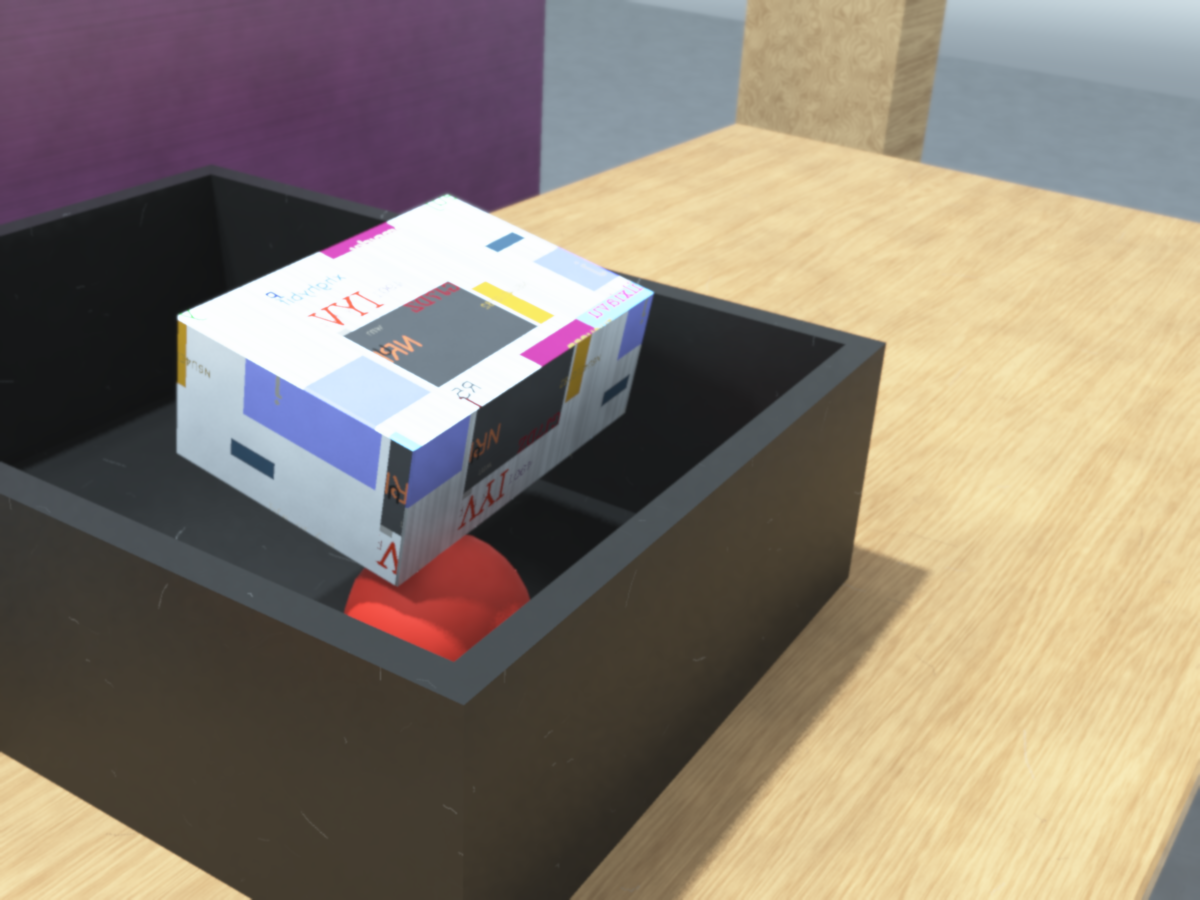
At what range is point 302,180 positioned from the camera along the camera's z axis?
1.256 metres

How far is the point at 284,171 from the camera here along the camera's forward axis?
4.049ft

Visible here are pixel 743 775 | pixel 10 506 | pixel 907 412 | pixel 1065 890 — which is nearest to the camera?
pixel 10 506

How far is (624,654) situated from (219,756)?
130 mm

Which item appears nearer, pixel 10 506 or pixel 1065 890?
pixel 10 506

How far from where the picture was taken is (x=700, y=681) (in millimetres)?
502

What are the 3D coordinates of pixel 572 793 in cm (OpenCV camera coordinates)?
(-0.9, 10.9, 43.0)

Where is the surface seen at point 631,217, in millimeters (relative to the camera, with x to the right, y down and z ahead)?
(25, -187, 1095)

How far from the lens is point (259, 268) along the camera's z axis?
0.751m

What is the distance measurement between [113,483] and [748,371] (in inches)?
12.56

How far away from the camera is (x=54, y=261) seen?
0.672 metres

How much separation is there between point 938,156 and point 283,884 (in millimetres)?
3503

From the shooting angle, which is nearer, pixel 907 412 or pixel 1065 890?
pixel 1065 890

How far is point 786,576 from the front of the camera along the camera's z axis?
555mm

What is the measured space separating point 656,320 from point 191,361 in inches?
8.71

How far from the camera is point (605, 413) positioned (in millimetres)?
578

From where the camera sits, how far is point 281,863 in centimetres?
42.8
